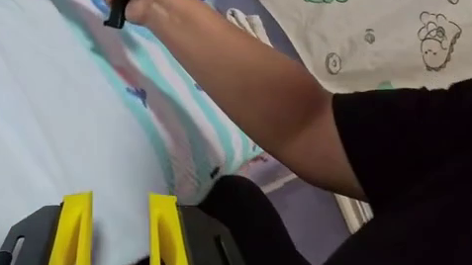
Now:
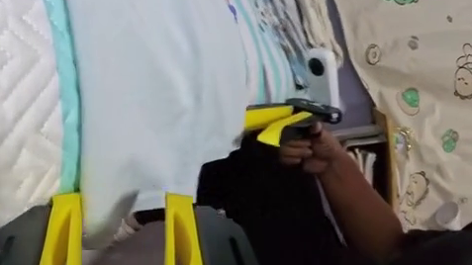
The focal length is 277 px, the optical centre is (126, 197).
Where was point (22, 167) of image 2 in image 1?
out of view
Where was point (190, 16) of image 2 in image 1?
[60, 143]
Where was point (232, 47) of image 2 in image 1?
[131, 144]
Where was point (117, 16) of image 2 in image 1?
out of view
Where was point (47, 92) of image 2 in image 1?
out of view
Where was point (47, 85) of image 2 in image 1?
out of view
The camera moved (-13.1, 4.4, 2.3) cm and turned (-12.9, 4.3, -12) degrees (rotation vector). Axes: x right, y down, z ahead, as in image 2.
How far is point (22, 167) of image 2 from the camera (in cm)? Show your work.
Same point in image 1: out of view, so can't triangulate
Estimated depth ≈ 12.7 cm
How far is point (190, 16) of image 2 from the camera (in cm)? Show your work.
Same point in image 1: (60, 143)
Lens distortion: too large to triangulate
Estimated depth ≈ 23.1 cm
